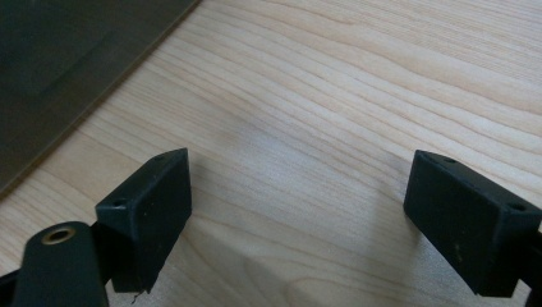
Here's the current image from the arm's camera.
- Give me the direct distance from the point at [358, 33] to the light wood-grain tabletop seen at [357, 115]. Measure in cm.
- 5.3 cm
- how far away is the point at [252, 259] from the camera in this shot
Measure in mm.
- 93 mm
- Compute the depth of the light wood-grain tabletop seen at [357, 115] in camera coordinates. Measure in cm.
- 12.0 cm
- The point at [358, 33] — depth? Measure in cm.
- 14.5 cm
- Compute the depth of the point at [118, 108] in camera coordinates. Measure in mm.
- 123 mm
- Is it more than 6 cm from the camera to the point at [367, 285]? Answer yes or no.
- yes
